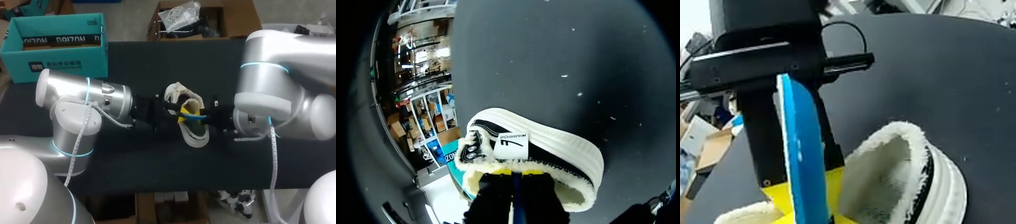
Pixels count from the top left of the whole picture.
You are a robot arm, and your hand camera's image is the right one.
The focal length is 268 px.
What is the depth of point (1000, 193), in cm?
12.4
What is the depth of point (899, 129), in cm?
15.2
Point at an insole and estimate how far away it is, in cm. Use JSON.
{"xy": [805, 157], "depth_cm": 9.4}
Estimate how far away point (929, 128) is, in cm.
19.6
